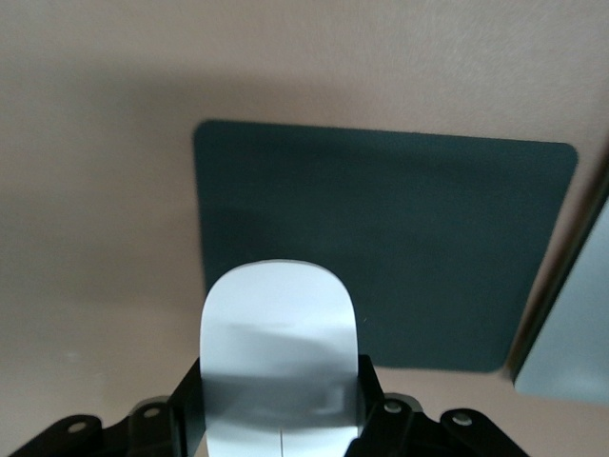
**Question:** The mat at (428, 238) is how far from the white mouse at (280, 357), in cm? Just the number.
**Answer:** 11.9

**Question:** Estimate depth: the mat at (428, 238). Measure in cm. Just the number.
**Answer:** 21.5

**Question:** I need to know: is the white mouse at (280, 357) over 9 centimeters from the camera?
**Answer:** Yep

